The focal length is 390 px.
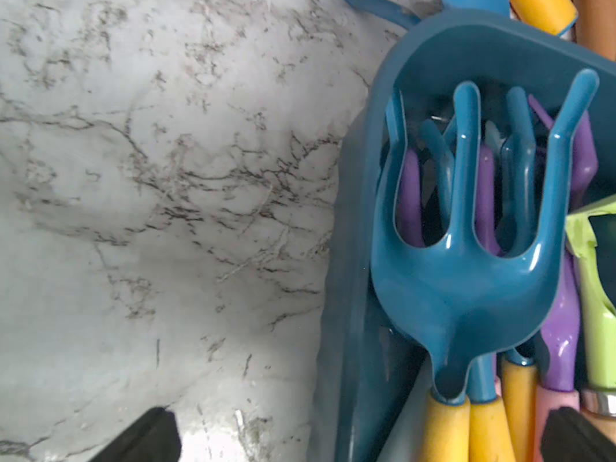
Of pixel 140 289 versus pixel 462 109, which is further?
pixel 140 289

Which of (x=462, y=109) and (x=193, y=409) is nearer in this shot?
(x=462, y=109)

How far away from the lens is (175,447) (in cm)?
10.5

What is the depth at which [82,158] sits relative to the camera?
0.154m

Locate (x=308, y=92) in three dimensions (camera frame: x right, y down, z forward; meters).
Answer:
(0.001, -0.060, 0.176)

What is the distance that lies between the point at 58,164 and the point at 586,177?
214mm

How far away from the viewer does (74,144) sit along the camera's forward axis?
0.154 meters

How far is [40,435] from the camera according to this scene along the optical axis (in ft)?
0.496

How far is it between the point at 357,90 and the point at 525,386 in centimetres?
14.7

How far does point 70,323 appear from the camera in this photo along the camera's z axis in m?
0.153

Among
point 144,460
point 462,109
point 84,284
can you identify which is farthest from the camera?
point 84,284

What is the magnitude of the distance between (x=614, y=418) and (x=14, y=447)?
224 millimetres

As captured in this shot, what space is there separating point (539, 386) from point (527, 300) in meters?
0.047

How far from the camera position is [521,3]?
7.67 inches

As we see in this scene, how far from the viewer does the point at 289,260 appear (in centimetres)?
17.4

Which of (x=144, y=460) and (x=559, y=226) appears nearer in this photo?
(x=144, y=460)

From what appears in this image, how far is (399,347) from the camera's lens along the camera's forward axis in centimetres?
18.3

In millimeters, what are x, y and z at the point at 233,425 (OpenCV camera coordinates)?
(-29, 74, 168)

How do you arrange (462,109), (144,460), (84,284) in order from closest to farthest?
(144,460) < (462,109) < (84,284)

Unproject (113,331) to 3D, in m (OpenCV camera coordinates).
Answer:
(-0.071, 0.034, 0.157)

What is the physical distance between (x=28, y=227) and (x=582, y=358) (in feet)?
0.731

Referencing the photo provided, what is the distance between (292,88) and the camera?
0.572 ft

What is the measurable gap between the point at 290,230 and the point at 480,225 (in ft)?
0.267
